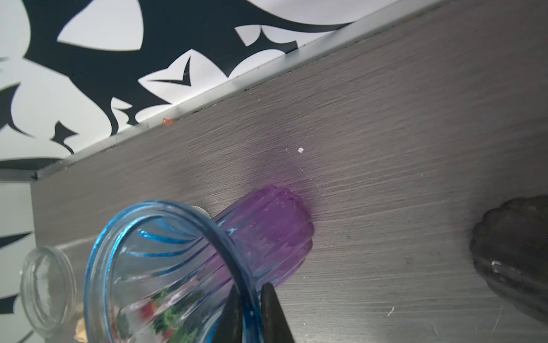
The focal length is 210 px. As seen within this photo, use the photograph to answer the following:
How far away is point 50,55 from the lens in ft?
0.74

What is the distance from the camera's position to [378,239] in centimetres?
26.5

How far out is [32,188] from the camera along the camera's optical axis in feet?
1.61

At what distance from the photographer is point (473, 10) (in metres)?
0.26

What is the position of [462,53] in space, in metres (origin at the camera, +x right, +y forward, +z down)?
(0.206, 0.255, -0.122)

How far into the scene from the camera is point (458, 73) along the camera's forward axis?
25.5cm

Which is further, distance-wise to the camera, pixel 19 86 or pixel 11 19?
pixel 19 86

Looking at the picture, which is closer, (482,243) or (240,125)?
(482,243)

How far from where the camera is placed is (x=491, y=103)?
0.24 metres

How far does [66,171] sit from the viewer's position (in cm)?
45.2

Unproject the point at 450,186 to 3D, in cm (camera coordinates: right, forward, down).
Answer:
(19.2, 25.0, 1.6)

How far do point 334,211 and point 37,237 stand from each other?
2.387ft

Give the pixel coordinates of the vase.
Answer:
(194, 260)

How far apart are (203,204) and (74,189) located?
1.183 feet

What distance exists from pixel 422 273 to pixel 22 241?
89.0cm

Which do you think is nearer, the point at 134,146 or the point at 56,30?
the point at 56,30

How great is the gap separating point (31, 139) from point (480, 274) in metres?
0.73

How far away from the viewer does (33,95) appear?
27.4 centimetres
